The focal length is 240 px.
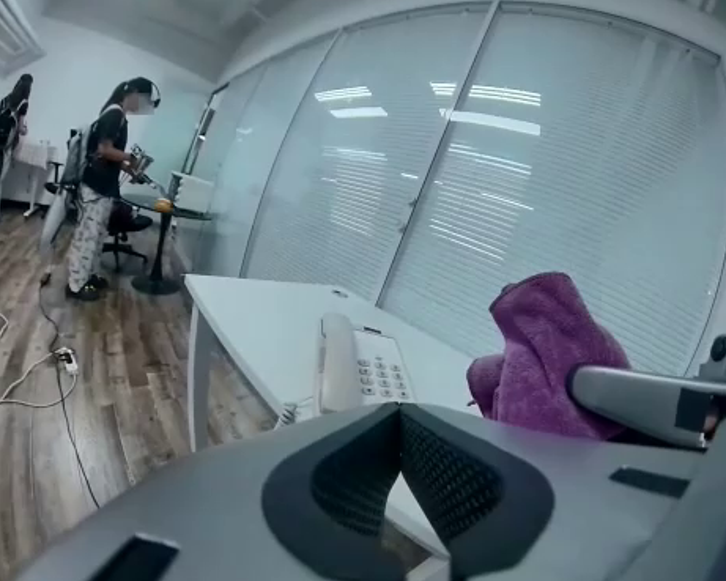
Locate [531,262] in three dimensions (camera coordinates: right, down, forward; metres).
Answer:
(0.527, -0.090, 0.636)

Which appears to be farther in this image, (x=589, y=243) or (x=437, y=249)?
(x=437, y=249)

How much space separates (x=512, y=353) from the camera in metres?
0.141

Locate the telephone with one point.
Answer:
[358,364]

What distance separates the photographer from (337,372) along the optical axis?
0.314 m

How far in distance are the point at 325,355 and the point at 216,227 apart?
2107 mm

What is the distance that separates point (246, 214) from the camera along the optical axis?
1599mm

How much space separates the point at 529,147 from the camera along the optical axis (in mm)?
626

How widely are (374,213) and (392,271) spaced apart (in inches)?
10.48

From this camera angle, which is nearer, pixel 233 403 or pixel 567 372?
pixel 567 372

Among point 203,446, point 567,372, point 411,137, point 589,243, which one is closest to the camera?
point 567,372

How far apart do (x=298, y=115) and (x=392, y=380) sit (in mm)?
1689

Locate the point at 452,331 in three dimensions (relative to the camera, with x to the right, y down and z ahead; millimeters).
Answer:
(308, 144, 780)

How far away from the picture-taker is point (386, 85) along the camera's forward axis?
3.184 ft

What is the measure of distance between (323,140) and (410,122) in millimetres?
523

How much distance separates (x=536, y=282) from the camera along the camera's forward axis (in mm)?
136

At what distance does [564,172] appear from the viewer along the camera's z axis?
56.3 cm

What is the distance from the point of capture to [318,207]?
1.170m

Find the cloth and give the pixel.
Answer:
[548, 350]
